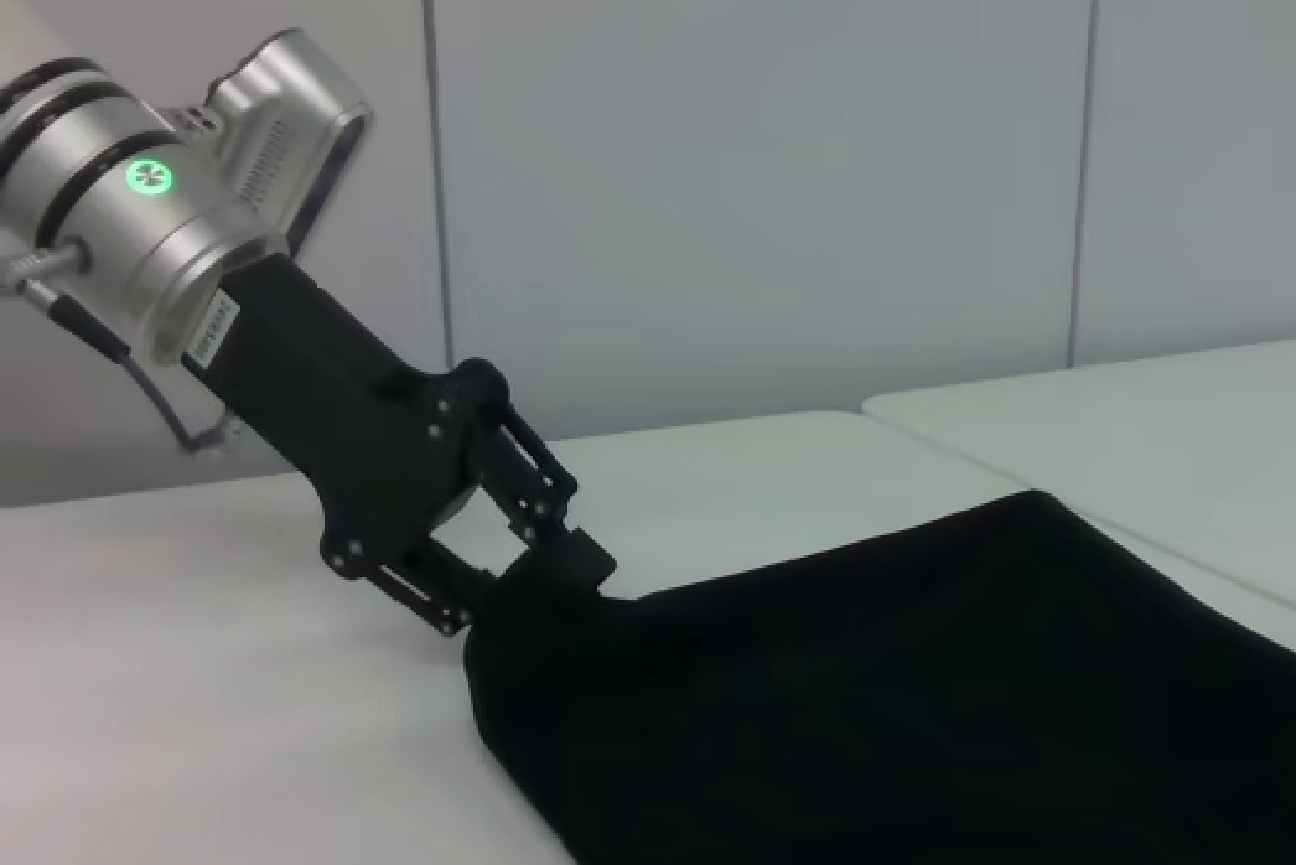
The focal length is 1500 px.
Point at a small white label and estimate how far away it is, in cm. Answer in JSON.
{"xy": [224, 313], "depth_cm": 49.2}
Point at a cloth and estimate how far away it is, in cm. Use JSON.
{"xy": [945, 759], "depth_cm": 44.0}
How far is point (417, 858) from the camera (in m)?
0.402
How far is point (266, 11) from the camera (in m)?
0.728
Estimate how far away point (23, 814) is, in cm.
42.2
